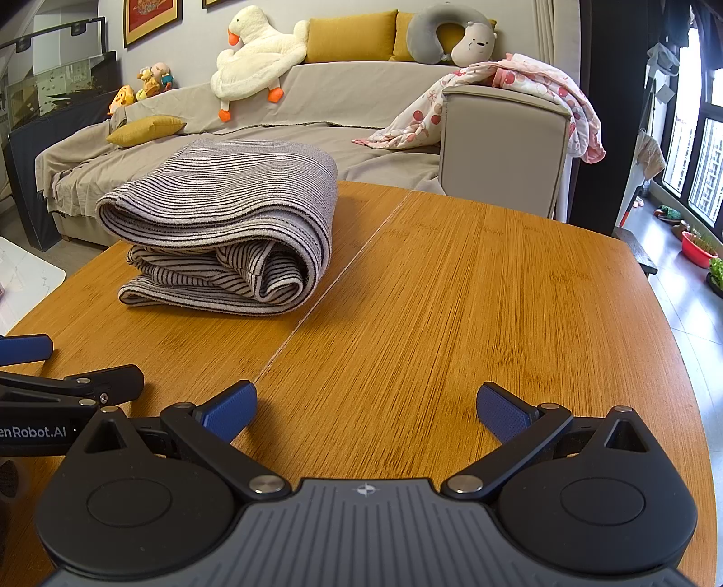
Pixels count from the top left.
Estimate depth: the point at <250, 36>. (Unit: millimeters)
1191 mm
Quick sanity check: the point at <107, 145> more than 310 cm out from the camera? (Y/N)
N
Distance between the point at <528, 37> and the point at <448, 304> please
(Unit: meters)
1.376 m
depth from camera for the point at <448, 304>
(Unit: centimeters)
21.5 cm
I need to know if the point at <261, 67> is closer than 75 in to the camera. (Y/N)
Y
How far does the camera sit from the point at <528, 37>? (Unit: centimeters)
88.5 cm
